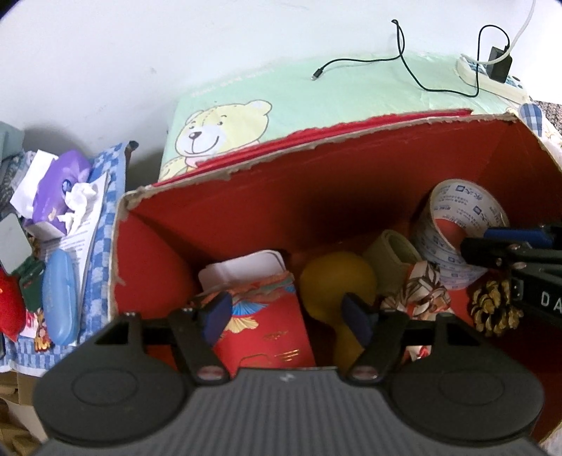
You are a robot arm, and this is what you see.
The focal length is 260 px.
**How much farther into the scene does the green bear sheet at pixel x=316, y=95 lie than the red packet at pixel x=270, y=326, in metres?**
0.207 meters

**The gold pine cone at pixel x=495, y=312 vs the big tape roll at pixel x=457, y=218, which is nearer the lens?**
The gold pine cone

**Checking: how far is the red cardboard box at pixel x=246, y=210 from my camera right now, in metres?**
0.168 meters

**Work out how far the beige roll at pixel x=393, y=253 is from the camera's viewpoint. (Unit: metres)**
0.185 meters

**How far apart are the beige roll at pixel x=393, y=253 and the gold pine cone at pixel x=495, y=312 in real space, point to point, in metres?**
0.107 meters

